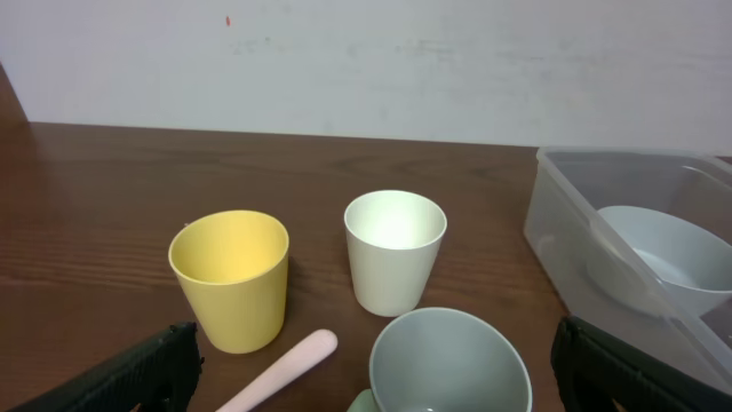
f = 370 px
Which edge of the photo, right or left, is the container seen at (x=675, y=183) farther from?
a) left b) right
a
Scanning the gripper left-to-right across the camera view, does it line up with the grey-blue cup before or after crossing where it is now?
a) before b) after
b
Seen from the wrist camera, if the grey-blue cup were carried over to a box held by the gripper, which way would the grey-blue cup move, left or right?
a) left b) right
a
